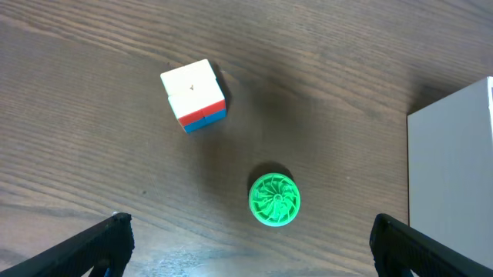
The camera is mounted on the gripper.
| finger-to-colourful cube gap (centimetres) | 17 |
